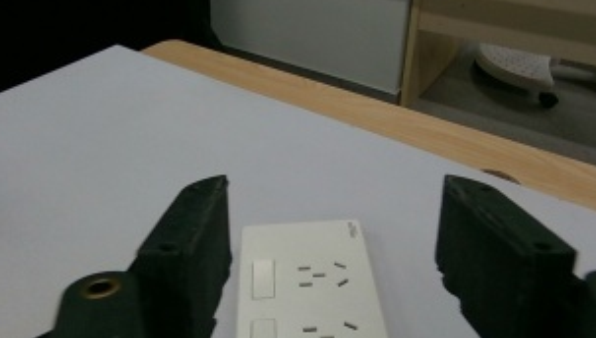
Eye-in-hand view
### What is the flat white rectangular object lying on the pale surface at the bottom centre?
A power strip

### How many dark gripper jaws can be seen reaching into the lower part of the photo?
There are two dark gripper jaws.

### Estimate, in the real 3D scene, the distance from the strip at column 311, row 335 to point column 199, row 10. Use metres.
1.720 m

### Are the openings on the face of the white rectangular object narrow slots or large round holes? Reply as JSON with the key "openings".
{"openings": "narrow slots"}

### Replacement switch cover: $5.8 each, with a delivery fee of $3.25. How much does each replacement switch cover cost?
Each replacement switch cover costs $5.8.

### Tell me how far into the scene the strip at column 311, row 335 sits, measured from the camera. Use metres.
0.238 m

